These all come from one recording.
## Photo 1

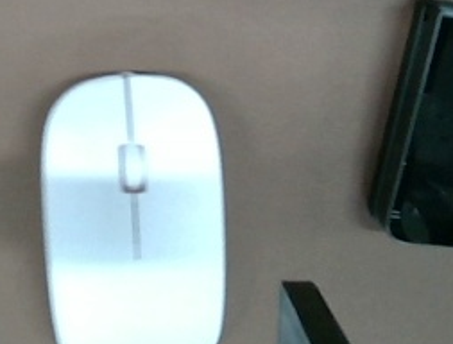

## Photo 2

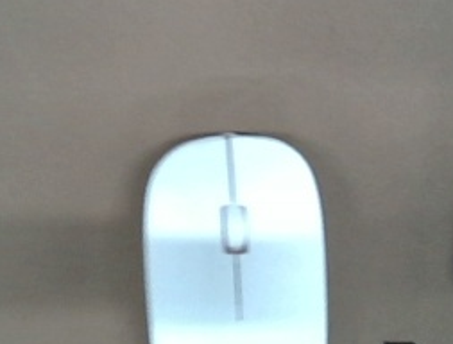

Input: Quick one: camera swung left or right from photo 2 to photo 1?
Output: right
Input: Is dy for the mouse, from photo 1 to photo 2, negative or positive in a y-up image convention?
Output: negative
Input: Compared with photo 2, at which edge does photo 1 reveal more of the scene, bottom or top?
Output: bottom
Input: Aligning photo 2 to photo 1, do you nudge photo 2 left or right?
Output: left
